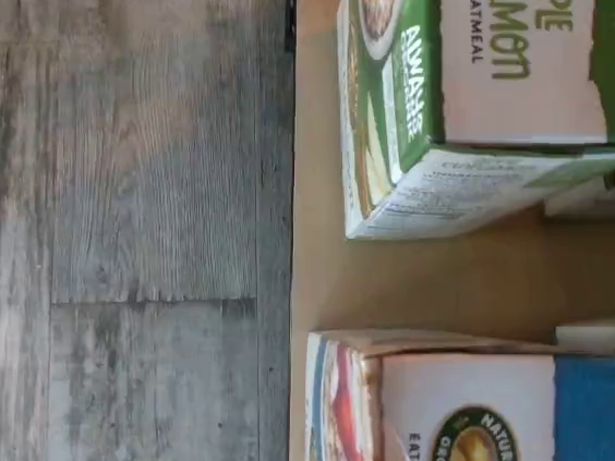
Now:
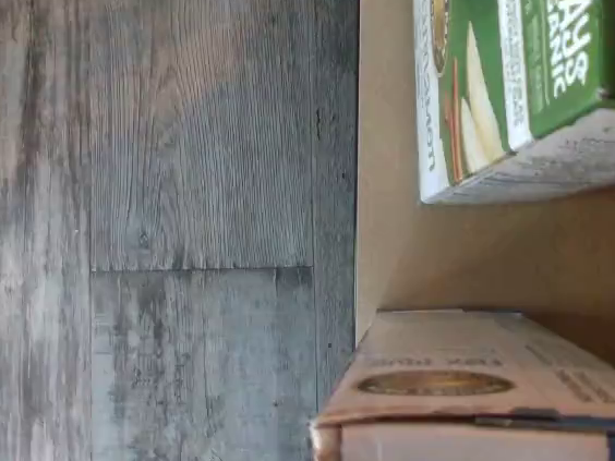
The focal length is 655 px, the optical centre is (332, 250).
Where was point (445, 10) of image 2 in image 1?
[355, 82]
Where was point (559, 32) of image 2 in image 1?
[409, 99]
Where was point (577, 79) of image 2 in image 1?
[418, 130]
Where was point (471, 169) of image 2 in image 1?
[374, 202]
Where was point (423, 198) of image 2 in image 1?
[347, 234]
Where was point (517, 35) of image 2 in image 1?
[391, 101]
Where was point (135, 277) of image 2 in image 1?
[93, 308]
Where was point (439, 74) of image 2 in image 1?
[353, 131]
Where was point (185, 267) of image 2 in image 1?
[139, 299]
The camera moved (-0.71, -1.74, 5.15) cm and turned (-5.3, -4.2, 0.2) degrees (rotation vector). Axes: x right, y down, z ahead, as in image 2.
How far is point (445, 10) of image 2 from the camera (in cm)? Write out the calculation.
Same point in image 1: (355, 82)
Lens distortion: small
Without the rotation = (355, 82) rotated by (5.3, 4.2, -0.2) degrees = (404, 14)
Parallax in x = 404 − 445 = -41 px
Pixels from centre = 404 − 332 = 72 px
Depth = (focal length × move right − pixels from centre × move ahead) / parallax = (655 × (-0.71) − 72 × 5.15) / (-41) = (-465.05 − 370.8) / (-41) = -835.85 / (-41) = 20.4 cm
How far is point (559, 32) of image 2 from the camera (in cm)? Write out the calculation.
Same point in image 1: (409, 99)
Lens distortion: small
Without the rotation = (409, 99) rotated by (5.3, 4.2, -0.2) degrees = (460, 31)
Parallax in x = 460 − 559 = -99 px
Pixels from centre = 460 − 332 = 128 px
Depth = (focal length × move right − pixels from centre × move ahead) / parallax = (655 × (-0.71) − 128 × 5.15) / (-99) = (-465.05 − 659.2) / (-99) = -1124.25 / (-99) = 11.4 cm
